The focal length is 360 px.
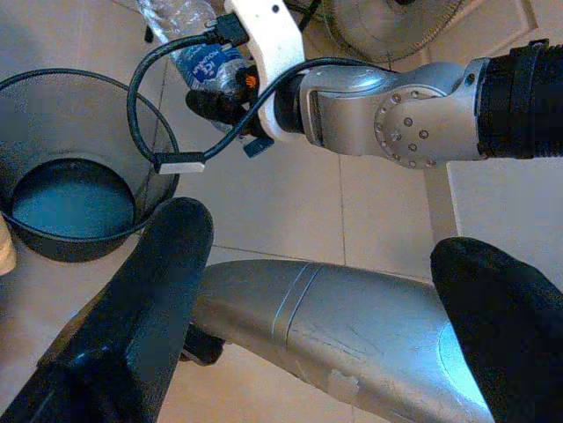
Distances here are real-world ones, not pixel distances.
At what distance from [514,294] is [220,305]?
11.12 inches

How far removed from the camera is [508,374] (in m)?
0.071

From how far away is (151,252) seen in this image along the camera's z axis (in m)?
0.075

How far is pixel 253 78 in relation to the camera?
27.0 centimetres

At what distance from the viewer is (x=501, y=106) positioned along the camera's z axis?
189mm

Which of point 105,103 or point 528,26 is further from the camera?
point 528,26

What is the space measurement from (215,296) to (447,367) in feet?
0.659

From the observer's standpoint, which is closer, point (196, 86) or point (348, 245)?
point (196, 86)

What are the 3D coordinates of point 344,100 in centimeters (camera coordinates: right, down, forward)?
(3.8, -7.3, 23.1)

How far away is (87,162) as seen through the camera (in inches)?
28.26

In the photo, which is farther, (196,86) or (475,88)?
(196,86)

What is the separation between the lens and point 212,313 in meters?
0.338

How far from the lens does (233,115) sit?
0.973 feet

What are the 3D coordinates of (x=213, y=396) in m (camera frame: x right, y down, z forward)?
(-0.144, 0.360, 0.721)

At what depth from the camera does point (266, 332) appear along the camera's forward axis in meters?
0.283

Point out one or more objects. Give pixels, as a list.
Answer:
- bin (69, 167)

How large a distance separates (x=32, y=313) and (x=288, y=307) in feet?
1.888

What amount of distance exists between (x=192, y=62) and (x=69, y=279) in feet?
1.818
